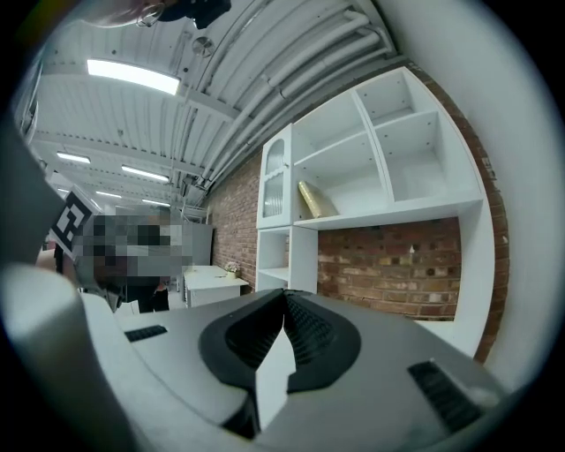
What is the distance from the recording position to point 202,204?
4174 mm

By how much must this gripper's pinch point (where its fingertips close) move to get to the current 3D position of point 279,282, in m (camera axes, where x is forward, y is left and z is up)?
(0.776, 0.021, -0.356)

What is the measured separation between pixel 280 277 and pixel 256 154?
1.69 meters

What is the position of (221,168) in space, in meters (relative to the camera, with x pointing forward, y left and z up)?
(2.220, 1.145, 1.034)

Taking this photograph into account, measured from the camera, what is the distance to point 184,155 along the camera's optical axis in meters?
2.35

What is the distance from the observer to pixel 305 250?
67.3 cm

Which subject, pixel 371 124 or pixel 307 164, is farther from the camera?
pixel 307 164

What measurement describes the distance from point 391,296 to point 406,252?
0.23 m

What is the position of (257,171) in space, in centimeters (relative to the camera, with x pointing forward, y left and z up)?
(161.6, 33.1, 67.0)

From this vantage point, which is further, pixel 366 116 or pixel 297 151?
pixel 297 151

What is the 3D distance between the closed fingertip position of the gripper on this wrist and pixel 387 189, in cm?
44.0

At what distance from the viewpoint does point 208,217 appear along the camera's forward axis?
3087 mm

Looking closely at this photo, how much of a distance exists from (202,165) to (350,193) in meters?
3.35

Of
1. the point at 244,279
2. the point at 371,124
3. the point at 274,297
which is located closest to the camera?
the point at 274,297

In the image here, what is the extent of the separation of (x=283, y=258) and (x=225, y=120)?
1892 mm

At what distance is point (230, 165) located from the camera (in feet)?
7.36

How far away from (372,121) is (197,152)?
299.2 cm

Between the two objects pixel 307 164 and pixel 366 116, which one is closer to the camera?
pixel 366 116

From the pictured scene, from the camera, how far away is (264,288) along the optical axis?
79.2cm

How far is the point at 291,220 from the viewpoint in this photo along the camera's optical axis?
625 millimetres

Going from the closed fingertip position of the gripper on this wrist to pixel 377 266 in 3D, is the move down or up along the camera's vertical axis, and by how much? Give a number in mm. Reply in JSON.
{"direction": "down", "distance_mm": 162}

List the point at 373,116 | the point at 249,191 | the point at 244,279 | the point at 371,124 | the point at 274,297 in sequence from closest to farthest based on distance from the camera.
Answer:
the point at 274,297
the point at 371,124
the point at 373,116
the point at 244,279
the point at 249,191

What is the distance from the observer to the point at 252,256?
1408 millimetres

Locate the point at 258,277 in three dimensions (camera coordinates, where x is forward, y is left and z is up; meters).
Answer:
(0.773, 0.153, -0.326)

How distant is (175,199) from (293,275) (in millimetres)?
6211

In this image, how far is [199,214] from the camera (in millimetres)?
3087

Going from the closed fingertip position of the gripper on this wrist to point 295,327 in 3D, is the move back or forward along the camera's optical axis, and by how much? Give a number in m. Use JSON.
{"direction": "back", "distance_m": 0.026}
